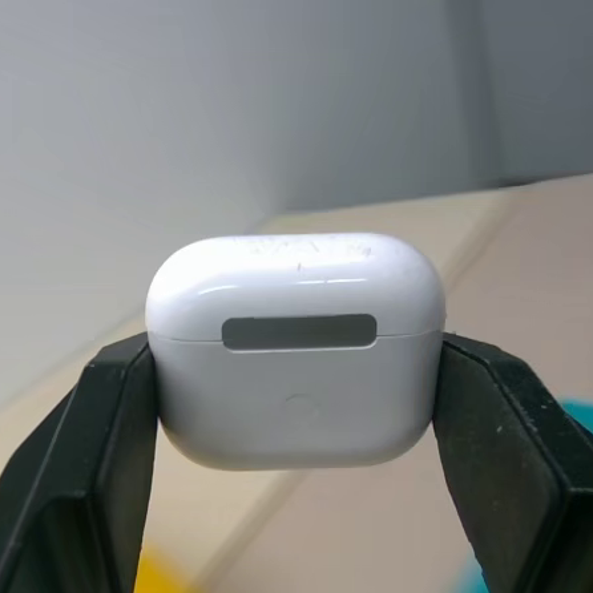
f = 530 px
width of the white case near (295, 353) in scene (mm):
47
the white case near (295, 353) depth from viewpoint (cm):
8.5
